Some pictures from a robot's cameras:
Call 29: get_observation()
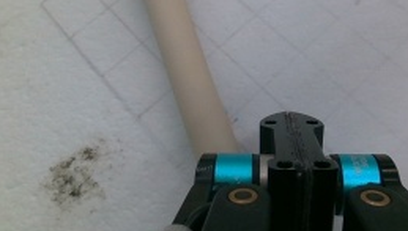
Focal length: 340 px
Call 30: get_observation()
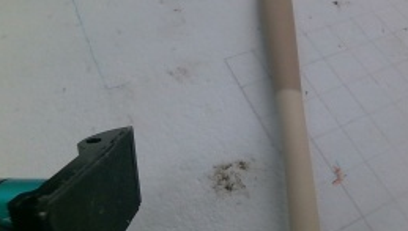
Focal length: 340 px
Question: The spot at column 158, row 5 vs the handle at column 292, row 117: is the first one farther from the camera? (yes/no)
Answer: Yes

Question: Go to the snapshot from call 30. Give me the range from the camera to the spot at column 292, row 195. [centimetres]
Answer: 16

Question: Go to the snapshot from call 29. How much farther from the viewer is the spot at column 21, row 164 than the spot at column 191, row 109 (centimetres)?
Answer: 3

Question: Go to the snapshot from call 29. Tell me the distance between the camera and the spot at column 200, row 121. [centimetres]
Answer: 10

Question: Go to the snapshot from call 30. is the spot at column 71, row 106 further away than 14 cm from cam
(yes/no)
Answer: Yes

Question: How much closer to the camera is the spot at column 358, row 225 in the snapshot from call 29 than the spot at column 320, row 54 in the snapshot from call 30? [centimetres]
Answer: 15

